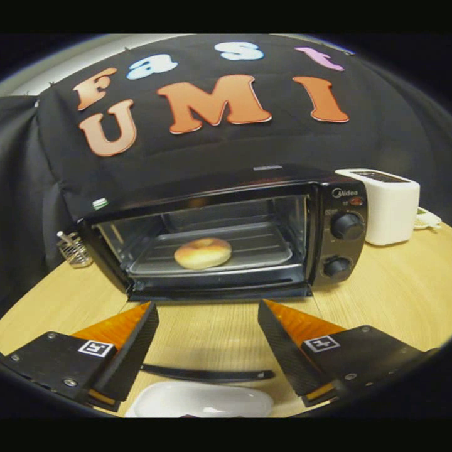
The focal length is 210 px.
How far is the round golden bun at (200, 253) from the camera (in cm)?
28.2
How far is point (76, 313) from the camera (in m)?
0.345
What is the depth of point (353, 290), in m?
0.235
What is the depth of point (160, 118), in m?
0.600
